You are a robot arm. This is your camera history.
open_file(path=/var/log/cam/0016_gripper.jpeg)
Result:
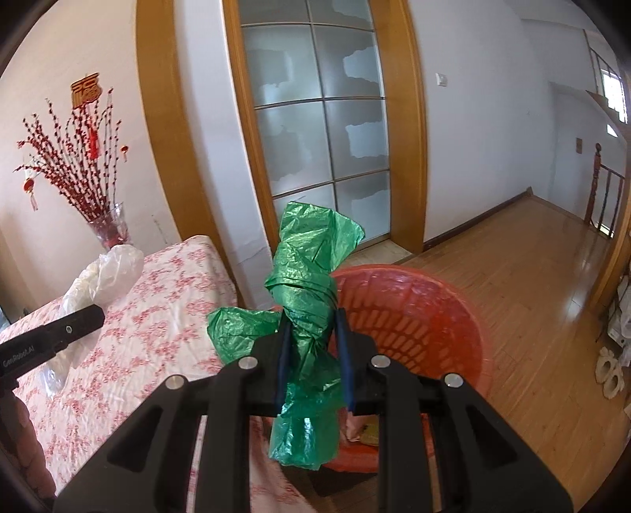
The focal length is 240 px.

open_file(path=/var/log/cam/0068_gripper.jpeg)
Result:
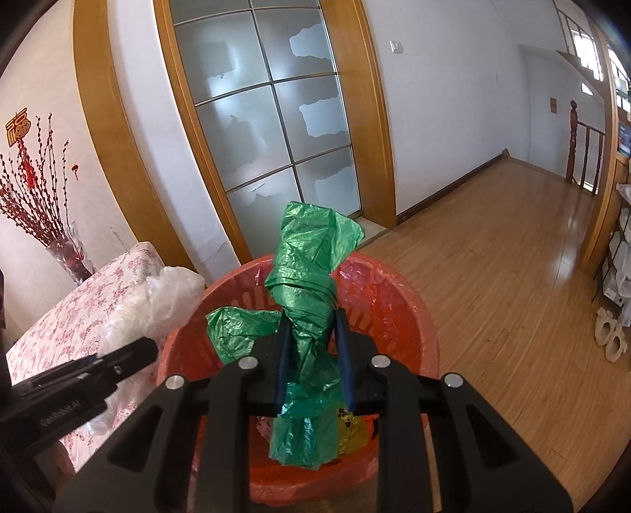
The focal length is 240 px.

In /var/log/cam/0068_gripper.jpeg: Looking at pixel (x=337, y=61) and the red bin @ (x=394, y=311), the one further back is pixel (x=337, y=61).
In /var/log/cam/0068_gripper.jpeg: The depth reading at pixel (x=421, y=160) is 151 cm.
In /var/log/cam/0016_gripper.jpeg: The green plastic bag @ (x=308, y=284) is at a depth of 11 cm.
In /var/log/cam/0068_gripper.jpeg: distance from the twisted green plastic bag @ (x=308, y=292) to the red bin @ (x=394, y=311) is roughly 16 cm
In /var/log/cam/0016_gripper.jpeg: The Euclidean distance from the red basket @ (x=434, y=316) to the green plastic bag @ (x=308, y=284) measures 29 cm.
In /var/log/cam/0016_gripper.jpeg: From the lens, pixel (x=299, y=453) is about 8 cm away.
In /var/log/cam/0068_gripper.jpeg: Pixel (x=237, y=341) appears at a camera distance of 12 cm.
